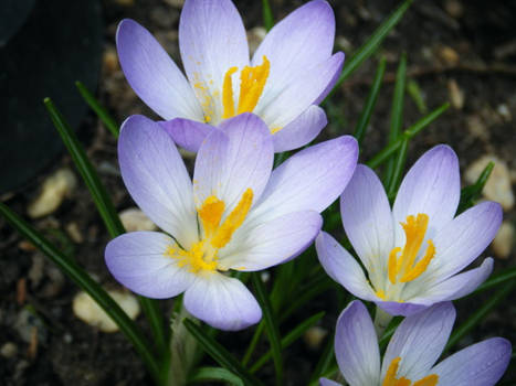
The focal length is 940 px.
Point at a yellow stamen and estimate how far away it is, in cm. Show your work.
Location: (411, 252)
Opposite edges: (400, 281), (423, 213)
Span in the image = √((423 − 400)² + (281 − 213)²) = 72 px
Real span ≈ 1.7 cm
Distance from the camera = focal length × real span / span in the image = 940 × 1.7 / 72 = 22.2 cm
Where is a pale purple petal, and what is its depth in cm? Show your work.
Location: (157, 178)
Opposite edges: (129, 117), (189, 245)
Span in the image = √((189 − 129)² + (245 − 117)²) = 141 px
Real span ≈ 3.2 cm
Distance from the camera = focal length × real span / span in the image = 940 × 3.2 / 141 = 21.3 cm
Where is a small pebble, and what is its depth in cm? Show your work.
Location: (98, 313)
Opposite edges: (73, 311), (139, 308)
Span in the image = √((139 − 73)² + (311 − 308)²) = 66 px
Real span ≈ 2.0 cm
Distance from the camera = focal length × real span / span in the image = 940 × 2.0 / 66 = 28.5 cm
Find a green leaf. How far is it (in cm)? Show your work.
Location: (104, 208)
Opposite edges: (49, 98), (166, 350)
Span in the image = √((166 − 49)² + (350 − 98)²) = 278 px
Real span ≈ 6.9 cm
Distance from the camera = focal length × real span / span in the image = 940 × 6.9 / 278 = 23.3 cm
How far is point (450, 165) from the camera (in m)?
0.224
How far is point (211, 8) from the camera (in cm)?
23.5
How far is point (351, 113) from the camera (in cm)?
36.5
